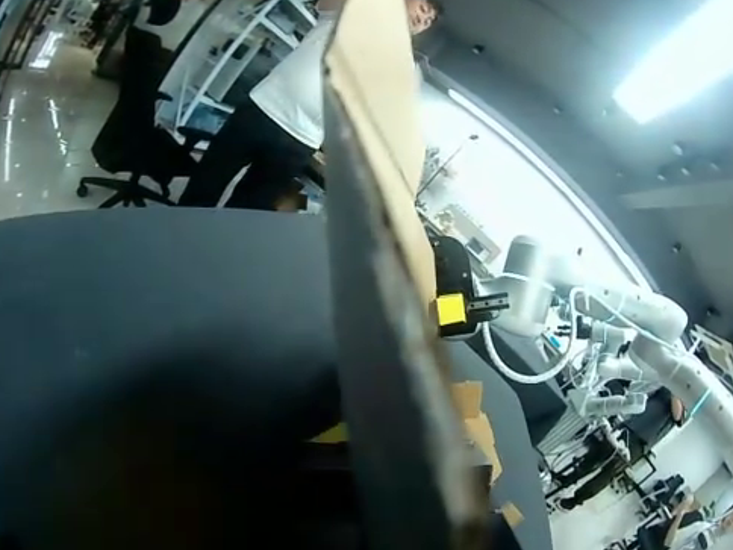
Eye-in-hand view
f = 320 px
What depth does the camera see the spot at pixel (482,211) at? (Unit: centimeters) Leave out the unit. 442.0
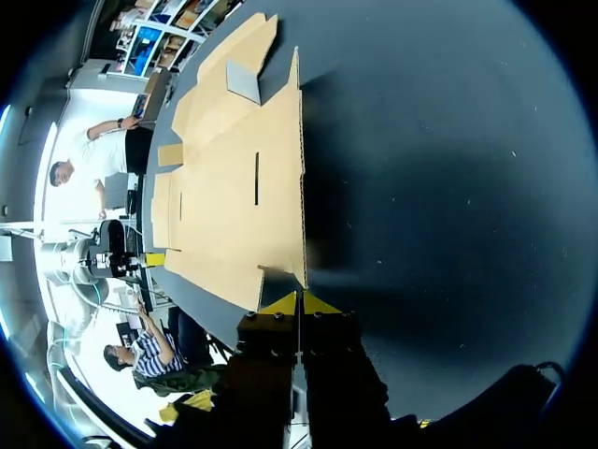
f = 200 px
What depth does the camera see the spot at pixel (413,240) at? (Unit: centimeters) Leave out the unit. 8.4
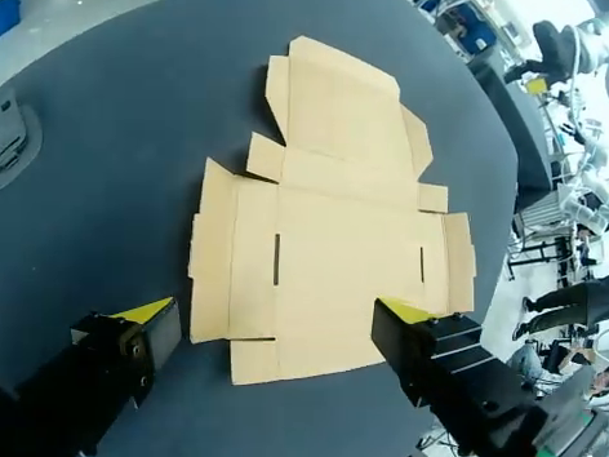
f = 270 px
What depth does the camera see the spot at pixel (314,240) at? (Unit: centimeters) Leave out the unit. 26.0
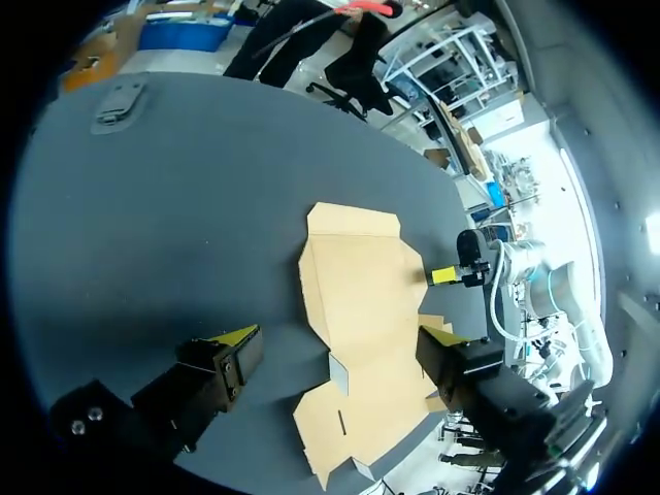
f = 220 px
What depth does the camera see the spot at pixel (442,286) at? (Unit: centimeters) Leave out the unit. 45.4
